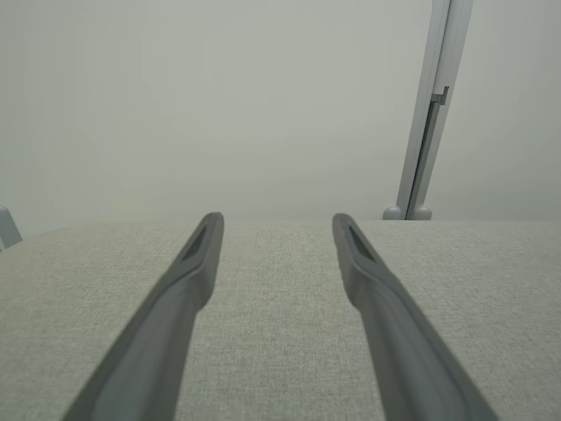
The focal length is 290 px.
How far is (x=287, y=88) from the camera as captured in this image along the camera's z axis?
21.96 inches

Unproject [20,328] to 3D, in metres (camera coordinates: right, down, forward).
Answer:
(-0.210, 0.096, 0.230)

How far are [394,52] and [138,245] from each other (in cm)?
53.5

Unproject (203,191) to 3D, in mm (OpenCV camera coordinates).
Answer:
(-180, -44, 678)

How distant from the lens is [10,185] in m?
0.692

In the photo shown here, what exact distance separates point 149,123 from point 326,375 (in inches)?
23.30

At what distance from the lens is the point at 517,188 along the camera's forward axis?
638 millimetres

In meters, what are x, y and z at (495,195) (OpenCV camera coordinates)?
(0.500, -0.034, 0.650)

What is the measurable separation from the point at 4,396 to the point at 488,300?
35.7 centimetres

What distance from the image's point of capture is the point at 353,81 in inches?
21.51

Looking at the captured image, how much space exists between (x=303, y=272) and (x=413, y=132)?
46.2cm

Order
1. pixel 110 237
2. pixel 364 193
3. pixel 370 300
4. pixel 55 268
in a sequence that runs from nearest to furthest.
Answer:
pixel 370 300
pixel 55 268
pixel 110 237
pixel 364 193

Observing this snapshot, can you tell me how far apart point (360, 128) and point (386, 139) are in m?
0.063

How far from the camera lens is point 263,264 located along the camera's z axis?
29.0 centimetres

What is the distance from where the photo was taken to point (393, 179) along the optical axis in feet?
2.108

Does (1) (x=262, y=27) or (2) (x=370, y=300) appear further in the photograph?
(1) (x=262, y=27)

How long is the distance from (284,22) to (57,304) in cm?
52.9

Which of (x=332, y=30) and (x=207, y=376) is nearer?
(x=207, y=376)

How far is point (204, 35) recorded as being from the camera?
0.518 meters

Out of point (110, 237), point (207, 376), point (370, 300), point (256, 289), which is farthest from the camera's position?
point (110, 237)

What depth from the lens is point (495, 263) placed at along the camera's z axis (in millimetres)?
280

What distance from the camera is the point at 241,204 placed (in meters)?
0.690

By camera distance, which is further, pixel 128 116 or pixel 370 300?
pixel 128 116
